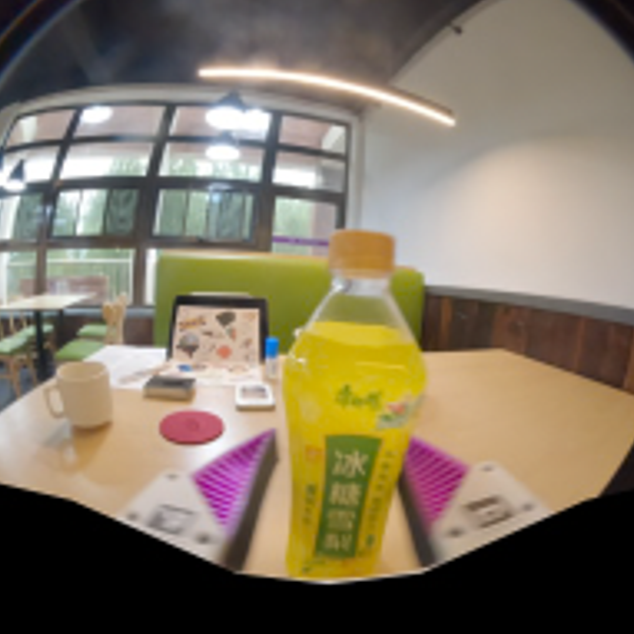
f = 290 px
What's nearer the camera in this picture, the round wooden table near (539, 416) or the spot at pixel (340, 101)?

The round wooden table near (539, 416)

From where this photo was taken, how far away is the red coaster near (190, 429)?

About 0.33 metres

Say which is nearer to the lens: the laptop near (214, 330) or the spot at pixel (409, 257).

The laptop near (214, 330)

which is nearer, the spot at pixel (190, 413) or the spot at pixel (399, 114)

The spot at pixel (190, 413)

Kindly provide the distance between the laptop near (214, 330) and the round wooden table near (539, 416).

About 0.72 metres

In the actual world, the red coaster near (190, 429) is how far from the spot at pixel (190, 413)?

About 0.05 metres

